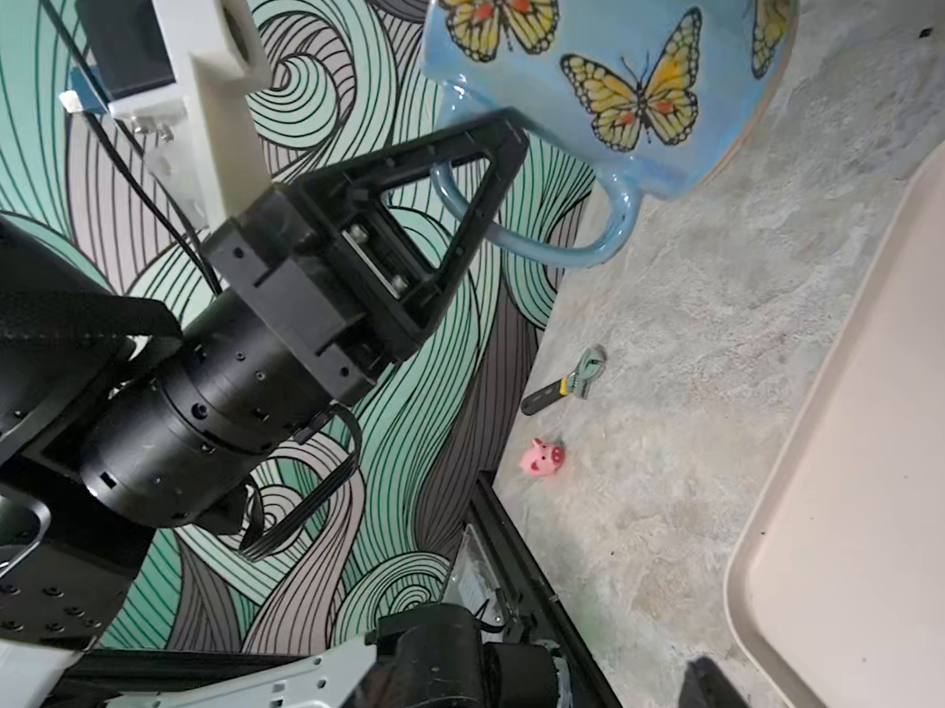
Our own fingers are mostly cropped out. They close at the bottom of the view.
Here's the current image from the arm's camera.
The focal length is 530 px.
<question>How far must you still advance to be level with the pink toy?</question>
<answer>37.1 cm</answer>
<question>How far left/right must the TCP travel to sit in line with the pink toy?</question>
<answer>right 1.1 cm</answer>
